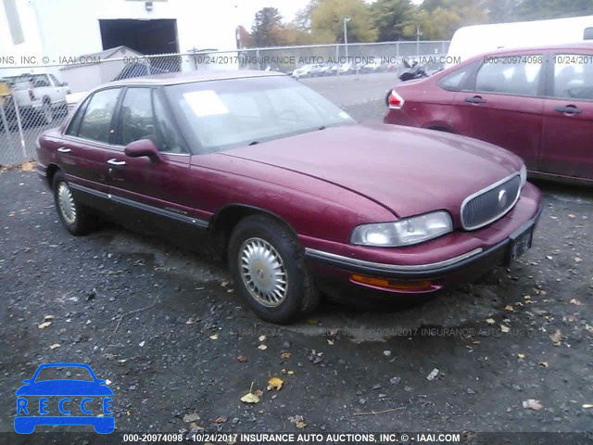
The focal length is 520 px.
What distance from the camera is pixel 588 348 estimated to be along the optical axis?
292cm

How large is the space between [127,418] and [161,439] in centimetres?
26

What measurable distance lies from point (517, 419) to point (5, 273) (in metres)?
4.17

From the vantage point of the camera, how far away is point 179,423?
102 inches

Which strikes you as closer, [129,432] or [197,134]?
[129,432]

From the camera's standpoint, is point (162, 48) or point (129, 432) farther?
point (162, 48)

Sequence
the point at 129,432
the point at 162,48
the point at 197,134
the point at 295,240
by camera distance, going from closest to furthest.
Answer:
1. the point at 129,432
2. the point at 295,240
3. the point at 197,134
4. the point at 162,48

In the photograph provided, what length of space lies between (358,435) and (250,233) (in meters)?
1.38

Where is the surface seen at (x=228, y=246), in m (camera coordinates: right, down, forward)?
(-0.46, 0.16, 3.57)

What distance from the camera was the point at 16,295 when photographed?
4102mm

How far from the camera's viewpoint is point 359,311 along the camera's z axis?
341cm

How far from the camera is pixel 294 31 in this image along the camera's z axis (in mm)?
69812

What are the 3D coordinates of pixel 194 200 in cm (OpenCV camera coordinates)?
(-70, -15, 357)

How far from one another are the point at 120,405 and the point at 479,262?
6.78ft

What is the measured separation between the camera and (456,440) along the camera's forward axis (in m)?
2.35

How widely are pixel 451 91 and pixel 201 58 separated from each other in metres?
11.8

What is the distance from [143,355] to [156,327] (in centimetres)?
31

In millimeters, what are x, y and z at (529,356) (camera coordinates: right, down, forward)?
(1282, 737, 2879)

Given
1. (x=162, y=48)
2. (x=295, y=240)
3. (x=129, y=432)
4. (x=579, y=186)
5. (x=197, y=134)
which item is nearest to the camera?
(x=129, y=432)

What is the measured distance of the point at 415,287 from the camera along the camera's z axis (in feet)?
9.02

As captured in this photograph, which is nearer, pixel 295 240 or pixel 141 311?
pixel 295 240

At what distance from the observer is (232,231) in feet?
11.6

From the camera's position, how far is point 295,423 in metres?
2.53
